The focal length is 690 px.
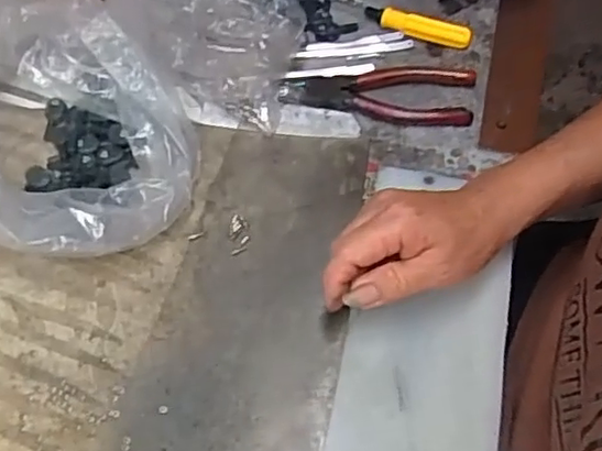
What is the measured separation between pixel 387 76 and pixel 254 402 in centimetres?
25.1

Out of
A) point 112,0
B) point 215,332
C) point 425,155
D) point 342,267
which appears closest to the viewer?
point 342,267

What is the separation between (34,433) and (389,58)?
0.355 meters

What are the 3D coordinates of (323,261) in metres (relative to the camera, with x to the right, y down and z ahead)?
(0.014, 0.023, 0.446)

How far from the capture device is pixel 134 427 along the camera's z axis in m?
0.407

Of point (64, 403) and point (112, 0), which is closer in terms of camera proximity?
point (64, 403)

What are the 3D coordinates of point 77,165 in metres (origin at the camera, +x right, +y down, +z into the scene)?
(-0.156, -0.042, 0.480)

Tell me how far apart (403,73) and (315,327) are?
0.202 meters

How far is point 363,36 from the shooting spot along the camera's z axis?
53.2 cm

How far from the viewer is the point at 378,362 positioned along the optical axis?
1.349 feet

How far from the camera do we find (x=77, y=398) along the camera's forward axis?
1.369ft

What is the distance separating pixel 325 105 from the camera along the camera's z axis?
1.654ft

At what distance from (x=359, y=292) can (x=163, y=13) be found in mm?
303

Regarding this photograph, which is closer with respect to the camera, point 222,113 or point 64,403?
point 64,403

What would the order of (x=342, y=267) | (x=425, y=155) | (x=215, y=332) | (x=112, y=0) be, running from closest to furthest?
(x=342, y=267) → (x=215, y=332) → (x=425, y=155) → (x=112, y=0)

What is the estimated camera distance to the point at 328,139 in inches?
19.31

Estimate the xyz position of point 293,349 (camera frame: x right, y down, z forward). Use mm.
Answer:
(-5, 76, 425)

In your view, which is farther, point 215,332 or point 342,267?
point 215,332

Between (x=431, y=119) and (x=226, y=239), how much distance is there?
6.60 inches

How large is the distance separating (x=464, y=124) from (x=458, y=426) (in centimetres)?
21.0

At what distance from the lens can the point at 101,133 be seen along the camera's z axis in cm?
49.3

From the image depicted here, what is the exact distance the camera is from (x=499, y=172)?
41.4 cm

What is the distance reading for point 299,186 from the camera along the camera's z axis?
47.5 cm
